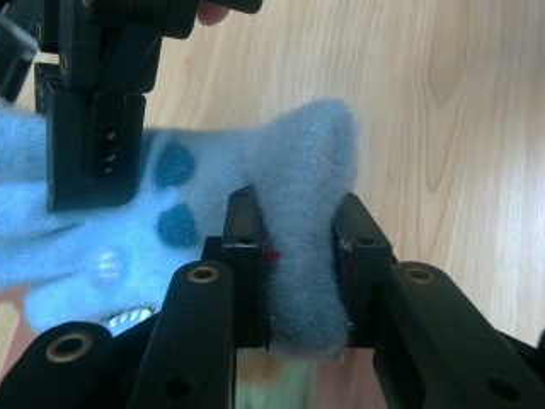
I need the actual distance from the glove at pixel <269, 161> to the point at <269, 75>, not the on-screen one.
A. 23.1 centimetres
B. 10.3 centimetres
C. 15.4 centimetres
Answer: A
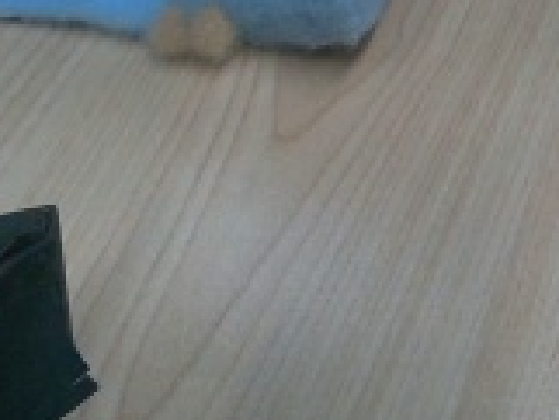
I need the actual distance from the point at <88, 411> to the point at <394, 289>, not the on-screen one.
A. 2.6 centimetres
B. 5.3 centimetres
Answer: B
